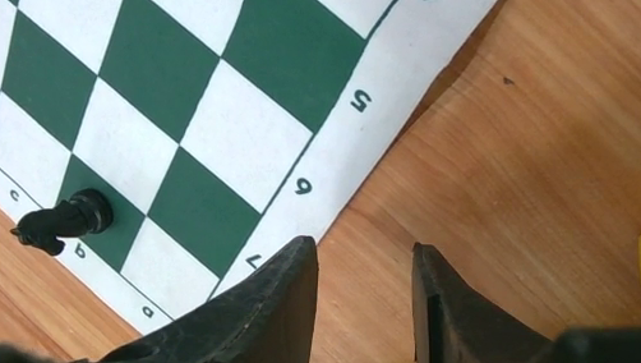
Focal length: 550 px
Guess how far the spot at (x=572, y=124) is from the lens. 12.9 cm
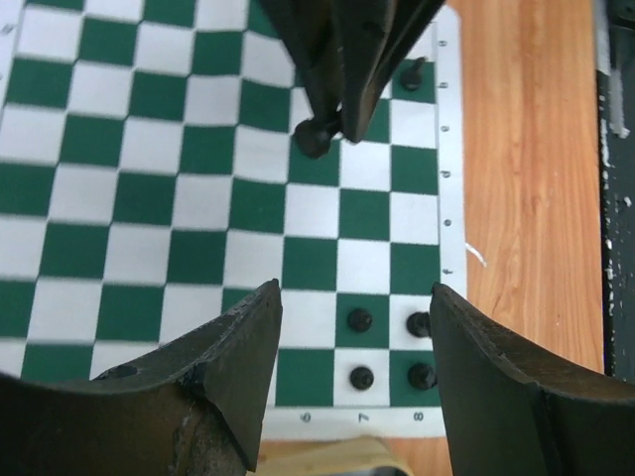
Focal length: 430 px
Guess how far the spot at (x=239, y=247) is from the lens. 29.1 cm
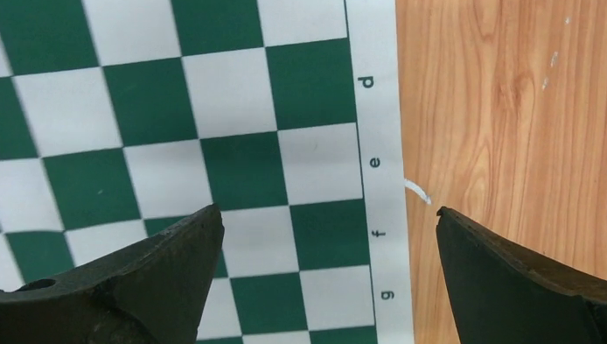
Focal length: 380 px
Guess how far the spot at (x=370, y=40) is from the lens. 16.3 cm
